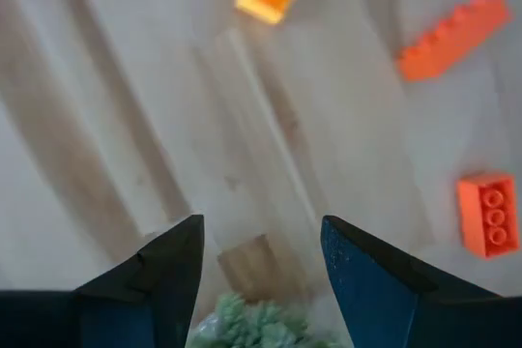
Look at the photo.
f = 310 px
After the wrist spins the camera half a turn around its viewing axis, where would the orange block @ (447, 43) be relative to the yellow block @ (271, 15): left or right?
left
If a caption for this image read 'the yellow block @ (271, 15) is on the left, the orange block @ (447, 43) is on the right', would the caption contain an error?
no
